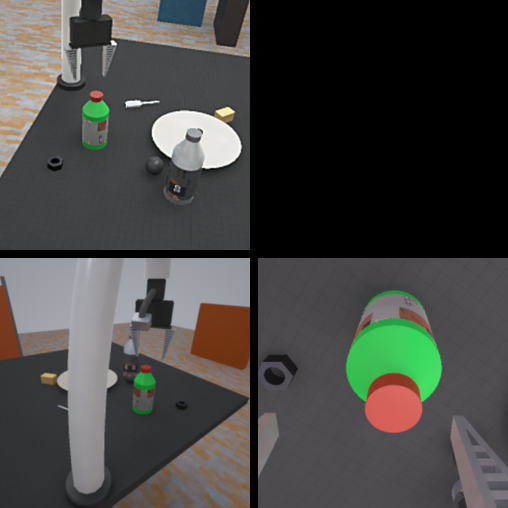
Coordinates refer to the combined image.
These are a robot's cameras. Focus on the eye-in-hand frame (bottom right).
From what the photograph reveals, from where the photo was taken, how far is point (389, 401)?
15.1 centimetres

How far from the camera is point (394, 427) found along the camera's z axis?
159 mm

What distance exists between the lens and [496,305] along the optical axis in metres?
0.263

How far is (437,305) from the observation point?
0.873 ft

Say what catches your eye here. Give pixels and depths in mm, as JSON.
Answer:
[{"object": "nut", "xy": [271, 377], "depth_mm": 306}, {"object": "bottle", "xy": [394, 361], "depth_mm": 163}]

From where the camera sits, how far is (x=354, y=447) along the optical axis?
1.180 feet
